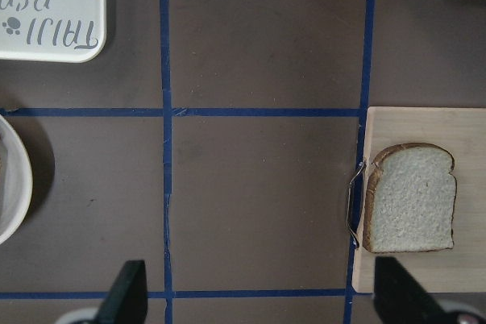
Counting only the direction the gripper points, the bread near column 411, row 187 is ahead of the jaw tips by 0.282 m.
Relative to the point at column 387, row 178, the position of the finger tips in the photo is lower.
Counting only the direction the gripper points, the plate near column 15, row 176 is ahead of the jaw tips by 0.285 m.
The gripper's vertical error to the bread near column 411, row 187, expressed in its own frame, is 0.041 m down.
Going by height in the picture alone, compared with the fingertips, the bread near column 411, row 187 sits higher.
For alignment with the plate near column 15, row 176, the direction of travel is left.
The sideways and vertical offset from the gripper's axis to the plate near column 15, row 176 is 0.269 m left and 0.029 m down.
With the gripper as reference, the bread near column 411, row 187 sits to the right.
